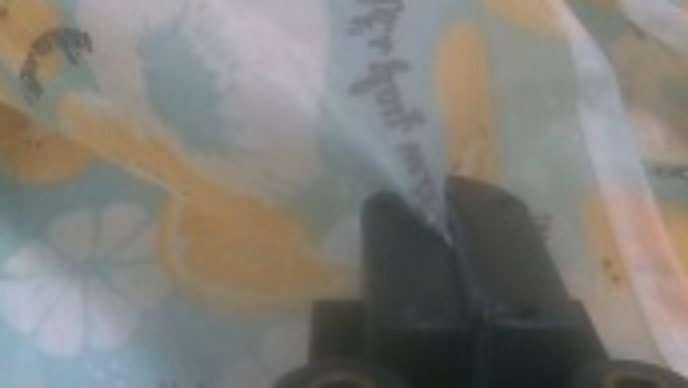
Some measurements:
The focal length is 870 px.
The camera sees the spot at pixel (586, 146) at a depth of 14.5 cm.
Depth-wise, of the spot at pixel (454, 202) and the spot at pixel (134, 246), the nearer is the spot at pixel (454, 202).
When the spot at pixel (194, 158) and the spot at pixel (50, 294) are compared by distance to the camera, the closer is the spot at pixel (194, 158).
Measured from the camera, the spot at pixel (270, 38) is 11.3 cm away.
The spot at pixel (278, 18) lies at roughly 11.5 cm from the camera.
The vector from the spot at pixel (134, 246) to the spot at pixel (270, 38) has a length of 7.7 cm.
